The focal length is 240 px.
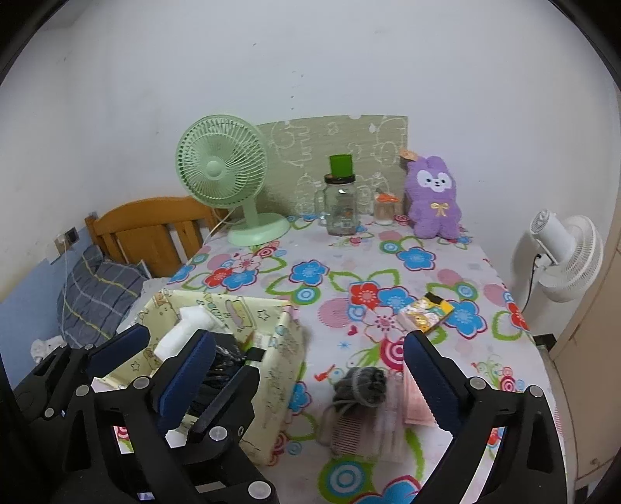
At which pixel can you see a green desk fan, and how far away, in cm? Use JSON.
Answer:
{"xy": [225, 175], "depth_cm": 44.1}

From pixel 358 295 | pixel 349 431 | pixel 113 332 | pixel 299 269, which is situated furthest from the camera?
pixel 113 332

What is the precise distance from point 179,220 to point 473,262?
89.8 cm

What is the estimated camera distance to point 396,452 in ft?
0.571

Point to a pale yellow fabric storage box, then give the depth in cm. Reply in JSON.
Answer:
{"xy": [287, 349], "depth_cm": 22.6}

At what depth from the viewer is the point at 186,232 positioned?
793mm

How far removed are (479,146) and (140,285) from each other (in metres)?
1.292

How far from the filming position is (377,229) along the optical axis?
1.872 ft

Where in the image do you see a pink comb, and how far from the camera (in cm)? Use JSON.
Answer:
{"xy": [353, 434], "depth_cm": 20.1}

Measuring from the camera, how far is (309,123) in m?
0.557

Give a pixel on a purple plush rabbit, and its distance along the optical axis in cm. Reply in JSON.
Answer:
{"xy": [435, 202], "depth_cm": 48.4}

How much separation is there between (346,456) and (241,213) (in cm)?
70.9

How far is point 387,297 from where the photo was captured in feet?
1.218

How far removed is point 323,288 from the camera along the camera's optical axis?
0.412m

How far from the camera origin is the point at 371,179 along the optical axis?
2.008 feet

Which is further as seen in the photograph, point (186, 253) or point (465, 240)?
point (186, 253)

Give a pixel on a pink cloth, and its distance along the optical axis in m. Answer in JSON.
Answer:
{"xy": [417, 403], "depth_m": 0.204}

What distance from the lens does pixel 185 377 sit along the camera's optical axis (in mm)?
77

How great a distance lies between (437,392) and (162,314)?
0.328 m

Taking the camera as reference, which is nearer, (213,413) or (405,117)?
(213,413)

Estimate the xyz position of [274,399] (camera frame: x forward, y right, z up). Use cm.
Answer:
(18.6, -3.0, -11.8)

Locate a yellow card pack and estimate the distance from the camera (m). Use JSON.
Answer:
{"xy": [425, 314], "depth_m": 0.297}

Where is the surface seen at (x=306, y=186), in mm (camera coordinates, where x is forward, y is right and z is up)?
(660, -5, 228)
